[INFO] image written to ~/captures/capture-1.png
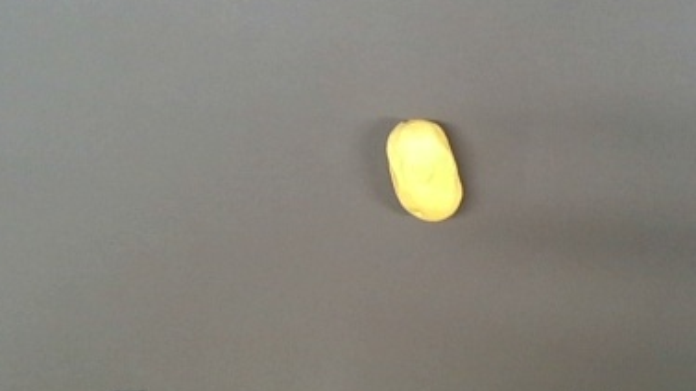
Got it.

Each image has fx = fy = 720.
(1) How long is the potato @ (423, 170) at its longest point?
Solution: ~3.4 inches.
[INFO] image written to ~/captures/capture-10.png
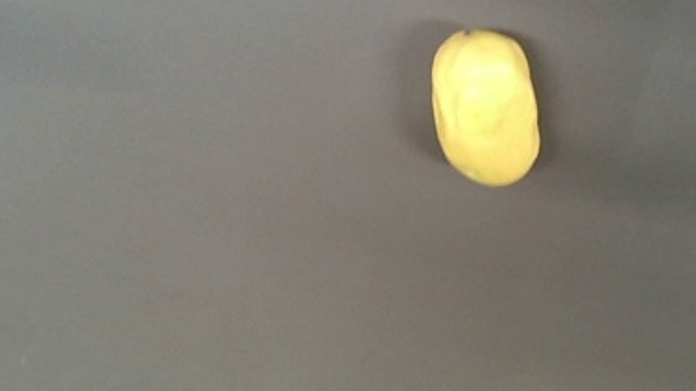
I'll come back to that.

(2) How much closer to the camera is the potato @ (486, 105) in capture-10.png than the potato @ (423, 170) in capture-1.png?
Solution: 8.7 inches.
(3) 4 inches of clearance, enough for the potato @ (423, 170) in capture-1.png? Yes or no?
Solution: Yes.
